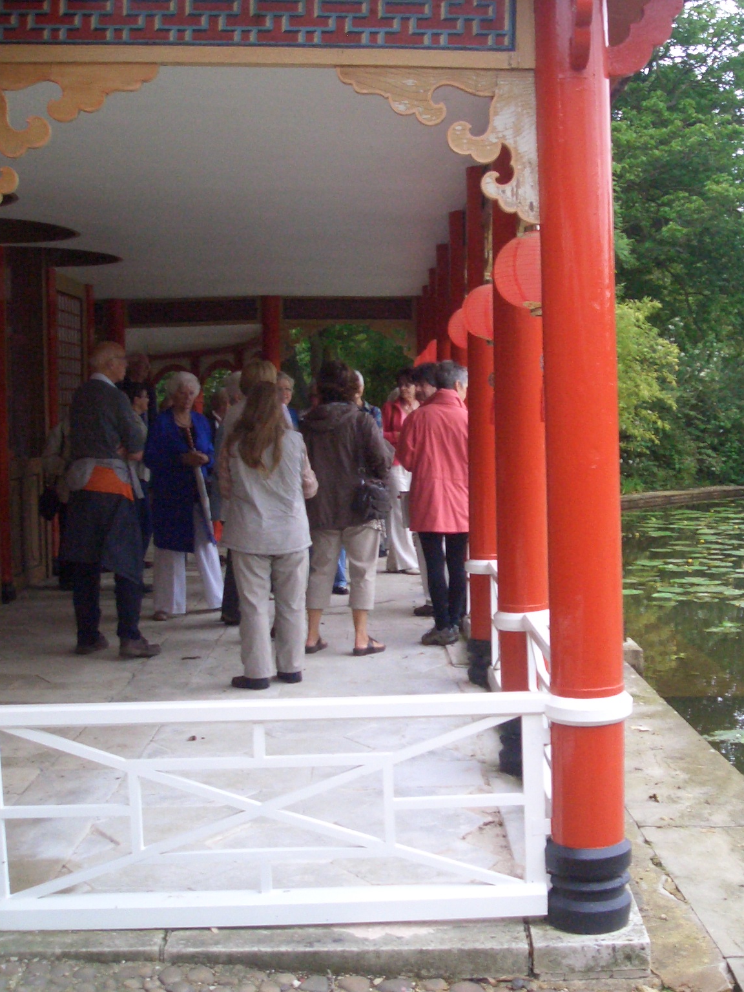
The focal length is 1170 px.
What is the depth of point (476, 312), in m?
5.238
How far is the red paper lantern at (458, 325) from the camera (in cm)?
629.3
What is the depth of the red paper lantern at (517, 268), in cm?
377.1
